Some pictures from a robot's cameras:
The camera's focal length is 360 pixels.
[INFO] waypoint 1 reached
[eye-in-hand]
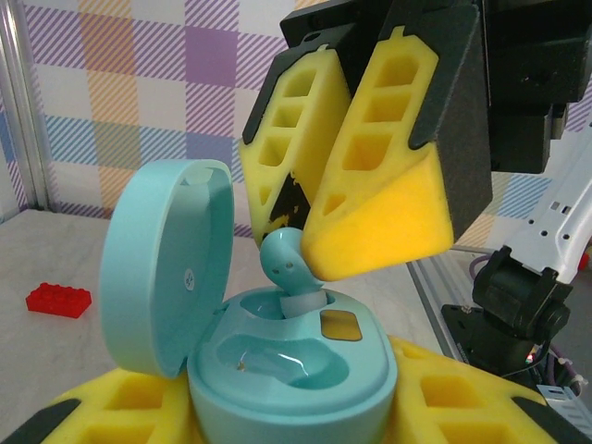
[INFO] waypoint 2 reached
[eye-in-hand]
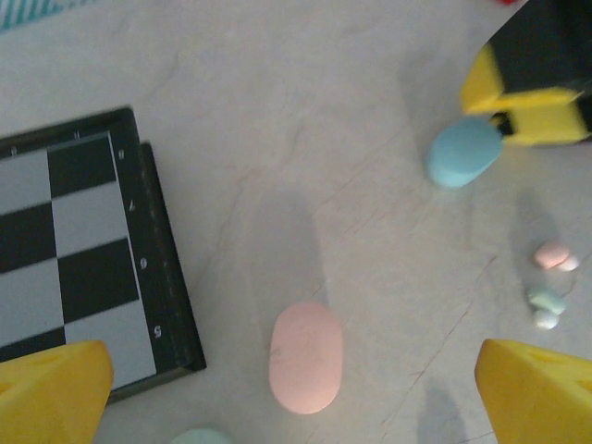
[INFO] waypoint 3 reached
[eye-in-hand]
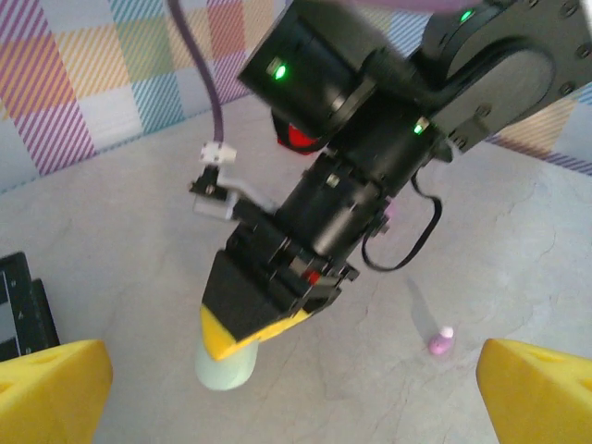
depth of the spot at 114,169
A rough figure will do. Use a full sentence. In this image, the depth of the spot at 114,169 is roughly 21 inches.
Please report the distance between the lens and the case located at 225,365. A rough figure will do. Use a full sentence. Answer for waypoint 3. The distance between the camera and the case located at 225,365 comes out to 10 inches.
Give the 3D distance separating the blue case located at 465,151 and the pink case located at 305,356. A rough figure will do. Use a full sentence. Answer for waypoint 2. From the blue case located at 465,151 to the pink case located at 305,356 it is 7 inches.
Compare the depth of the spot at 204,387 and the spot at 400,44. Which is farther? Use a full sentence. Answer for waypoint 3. Of the spot at 204,387 and the spot at 400,44, the more remote from the camera is the spot at 400,44.
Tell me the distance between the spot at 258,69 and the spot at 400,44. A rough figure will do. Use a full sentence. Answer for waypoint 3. The spot at 258,69 and the spot at 400,44 sit about 25 inches from each other.
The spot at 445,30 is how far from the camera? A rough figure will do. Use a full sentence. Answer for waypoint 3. The distance between the lens and the spot at 445,30 is 7 inches.
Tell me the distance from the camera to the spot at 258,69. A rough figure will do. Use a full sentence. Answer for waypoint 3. From the lens, the spot at 258,69 is about 7 inches away.
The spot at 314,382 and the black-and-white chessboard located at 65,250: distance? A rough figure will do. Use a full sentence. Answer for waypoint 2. From the spot at 314,382 to the black-and-white chessboard located at 65,250 it is 6 inches.
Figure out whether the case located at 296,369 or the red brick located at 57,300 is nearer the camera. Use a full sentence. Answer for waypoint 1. Looking at the red brick located at 57,300 and the case located at 296,369, what sits nearer the lens is the case.
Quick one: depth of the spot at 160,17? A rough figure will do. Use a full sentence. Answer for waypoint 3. The estimated depth of the spot at 160,17 from the camera is 23 inches.
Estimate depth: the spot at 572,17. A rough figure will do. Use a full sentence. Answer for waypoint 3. The spot at 572,17 is at a depth of 6 inches.
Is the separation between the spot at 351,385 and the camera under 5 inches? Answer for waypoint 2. no
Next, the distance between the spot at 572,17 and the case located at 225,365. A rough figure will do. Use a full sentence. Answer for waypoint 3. As the crow flies, the spot at 572,17 to the case located at 225,365 is 11 inches.
